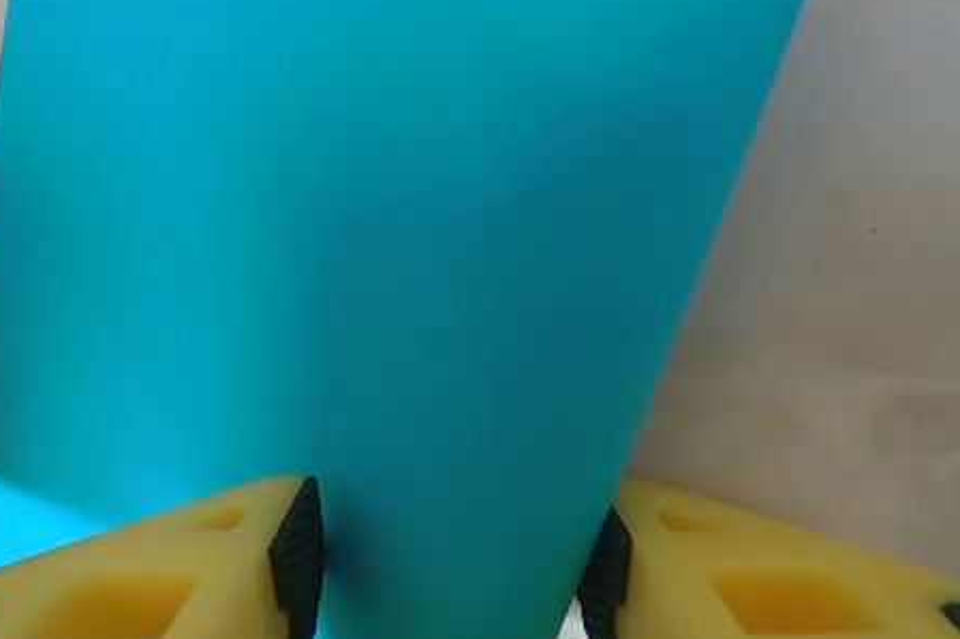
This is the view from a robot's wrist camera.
lateral delta fingertips to the teal sheet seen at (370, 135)
[m]
Approximately 0.009 m to the left.
What vertical correction in the tool frame aligns the tool tip with the teal sheet? [m]
Shift 0.039 m up to line up.
What's the forward offset of the teal sheet from the fingertips along the tool axis? [m]
0.017 m.
